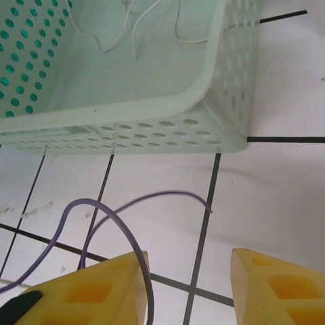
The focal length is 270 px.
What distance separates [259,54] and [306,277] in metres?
0.171

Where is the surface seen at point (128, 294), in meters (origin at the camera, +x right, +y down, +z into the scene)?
(-0.008, 0.033, 0.067)

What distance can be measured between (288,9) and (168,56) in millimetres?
103

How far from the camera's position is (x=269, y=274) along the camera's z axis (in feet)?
0.225

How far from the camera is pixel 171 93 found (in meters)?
0.223

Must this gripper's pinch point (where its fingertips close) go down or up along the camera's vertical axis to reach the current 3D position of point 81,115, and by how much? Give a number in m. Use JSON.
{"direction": "up", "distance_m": 0.059}

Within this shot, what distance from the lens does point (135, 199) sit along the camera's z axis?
20.8 centimetres

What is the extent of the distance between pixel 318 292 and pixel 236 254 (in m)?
0.027

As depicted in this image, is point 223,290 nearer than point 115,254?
Yes

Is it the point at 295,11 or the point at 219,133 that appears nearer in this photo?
the point at 219,133

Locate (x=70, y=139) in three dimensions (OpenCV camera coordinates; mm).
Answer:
(-67, -17, 202)

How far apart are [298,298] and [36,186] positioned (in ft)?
0.888

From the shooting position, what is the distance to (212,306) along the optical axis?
0.151 meters

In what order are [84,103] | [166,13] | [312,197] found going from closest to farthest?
1. [312,197]
2. [166,13]
3. [84,103]

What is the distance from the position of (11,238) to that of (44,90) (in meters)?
0.162

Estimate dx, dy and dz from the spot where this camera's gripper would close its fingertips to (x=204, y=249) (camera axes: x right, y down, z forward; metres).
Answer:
(0.017, 0.019, 0.073)

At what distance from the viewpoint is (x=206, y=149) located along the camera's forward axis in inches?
6.94

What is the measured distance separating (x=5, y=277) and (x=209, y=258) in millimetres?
208

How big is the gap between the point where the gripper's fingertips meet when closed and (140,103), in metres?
0.069

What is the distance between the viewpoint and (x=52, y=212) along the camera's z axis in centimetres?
25.6

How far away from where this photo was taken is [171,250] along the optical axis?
177mm

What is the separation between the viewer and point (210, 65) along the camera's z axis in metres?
0.104

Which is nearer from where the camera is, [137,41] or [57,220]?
[57,220]

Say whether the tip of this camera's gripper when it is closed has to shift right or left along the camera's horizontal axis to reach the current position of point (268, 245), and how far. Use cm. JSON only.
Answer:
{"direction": "right", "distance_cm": 5.0}

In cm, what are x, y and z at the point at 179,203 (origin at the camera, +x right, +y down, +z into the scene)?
(1.2, 2.9, 18.7)

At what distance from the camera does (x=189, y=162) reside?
0.193 meters

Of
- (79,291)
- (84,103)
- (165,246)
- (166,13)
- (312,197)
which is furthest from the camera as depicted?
(84,103)
